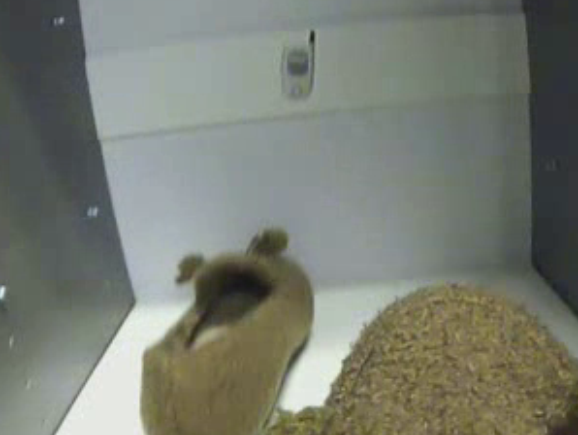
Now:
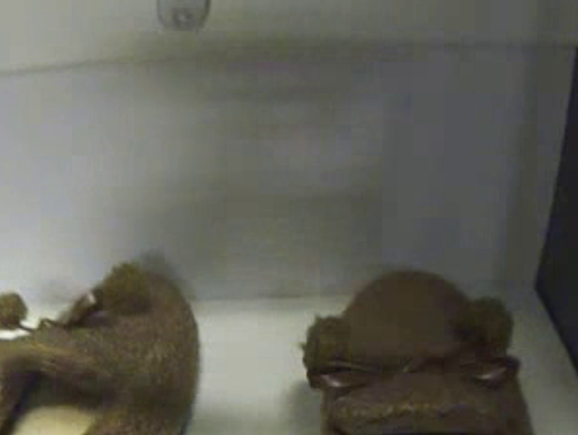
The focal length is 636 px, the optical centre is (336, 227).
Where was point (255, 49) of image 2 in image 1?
[341, 109]
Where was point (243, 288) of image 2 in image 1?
[338, 273]
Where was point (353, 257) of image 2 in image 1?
[410, 248]
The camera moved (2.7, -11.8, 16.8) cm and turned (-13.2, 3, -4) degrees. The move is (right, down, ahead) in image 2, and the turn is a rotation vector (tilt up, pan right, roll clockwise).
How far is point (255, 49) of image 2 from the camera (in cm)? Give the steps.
In image 1: (341, 109)
Lens distortion: too large to triangulate
Estimated depth ≈ 27.1 cm
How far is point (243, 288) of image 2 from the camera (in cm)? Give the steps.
In image 1: (338, 273)
Lens distortion: too large to triangulate
Estimated depth ≈ 35.7 cm
